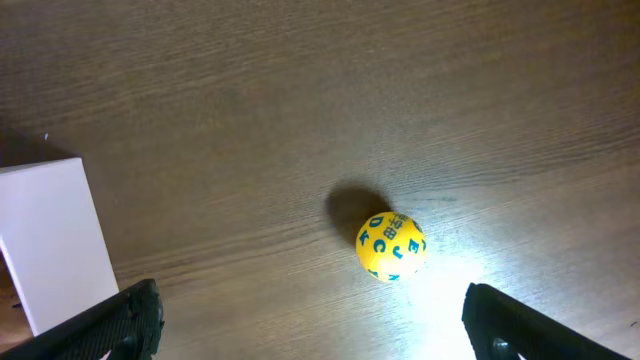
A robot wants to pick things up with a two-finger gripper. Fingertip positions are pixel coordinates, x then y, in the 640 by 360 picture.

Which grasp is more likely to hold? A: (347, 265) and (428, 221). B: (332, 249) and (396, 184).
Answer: A

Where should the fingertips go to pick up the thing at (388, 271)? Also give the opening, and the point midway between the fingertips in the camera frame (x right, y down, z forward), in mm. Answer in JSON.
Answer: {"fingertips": [[354, 272], [420, 212]], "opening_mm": 85, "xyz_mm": [67, 61, 309]}

